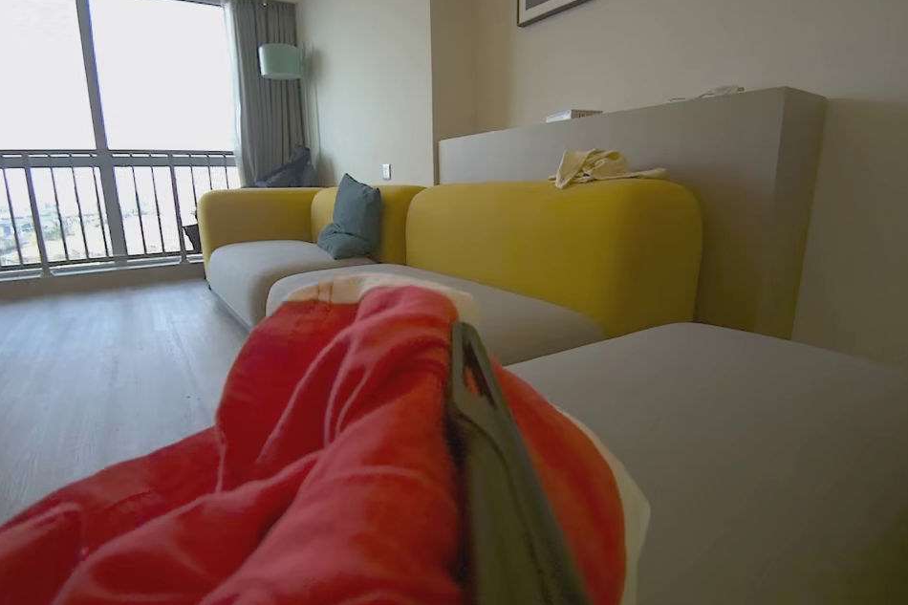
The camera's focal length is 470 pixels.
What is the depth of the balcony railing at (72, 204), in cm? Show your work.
Actual size ≈ 76.6 cm
Edges: (72, 151), (74, 264)
Apparent size = √((74 - 72)² + (264 - 151)²) = 113 px
Distance = focal length × actual size / apparent size = 470 × 76.6 / 113 = 318.6 cm
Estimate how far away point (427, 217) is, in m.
1.81
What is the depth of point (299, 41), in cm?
363.8
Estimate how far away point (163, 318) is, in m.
2.41
